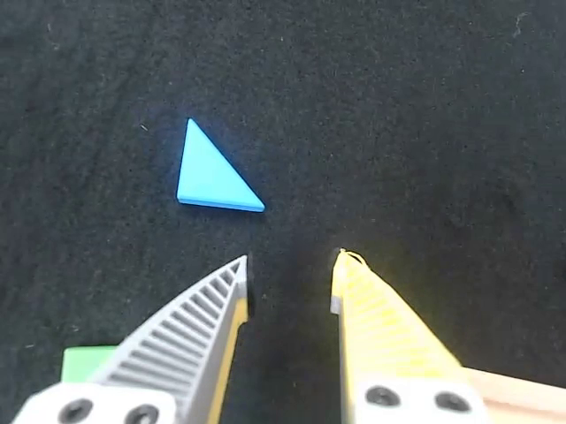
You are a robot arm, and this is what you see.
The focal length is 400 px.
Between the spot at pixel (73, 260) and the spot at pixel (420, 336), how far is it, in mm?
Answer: 124 millimetres or so.
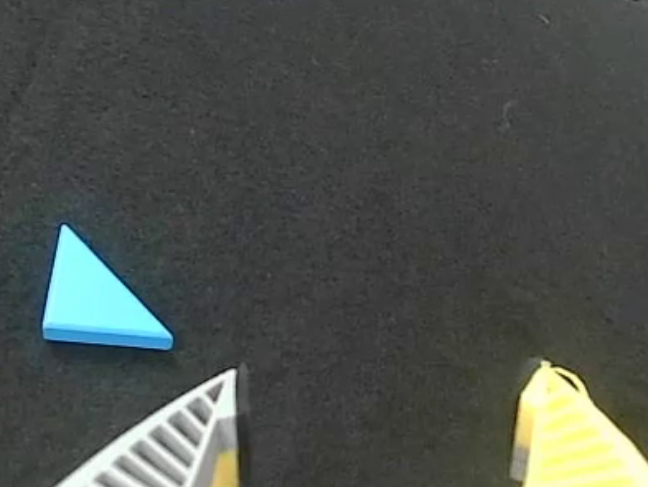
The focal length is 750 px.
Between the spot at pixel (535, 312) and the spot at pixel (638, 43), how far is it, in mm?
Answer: 163 millimetres or so.
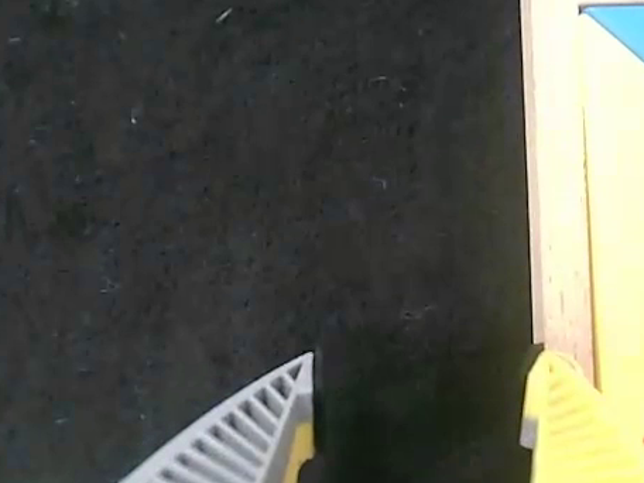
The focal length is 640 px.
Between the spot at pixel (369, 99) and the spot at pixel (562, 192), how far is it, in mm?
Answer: 48 millimetres or so.
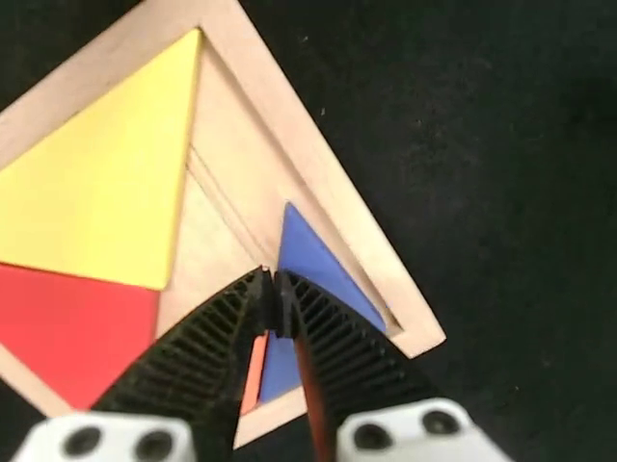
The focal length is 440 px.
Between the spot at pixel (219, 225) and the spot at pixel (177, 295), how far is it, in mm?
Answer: 26 millimetres or so.
